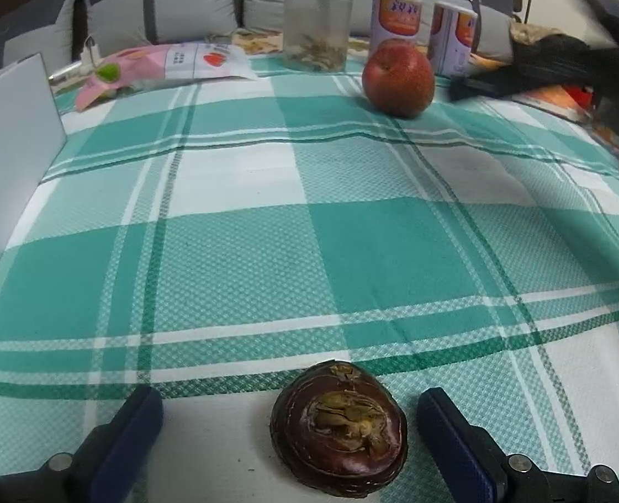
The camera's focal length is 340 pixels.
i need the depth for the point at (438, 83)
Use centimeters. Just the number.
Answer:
39.7
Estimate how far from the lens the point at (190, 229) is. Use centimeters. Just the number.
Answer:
16.7
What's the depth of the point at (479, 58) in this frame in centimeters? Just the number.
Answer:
46.2
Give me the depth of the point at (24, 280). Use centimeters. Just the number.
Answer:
13.9
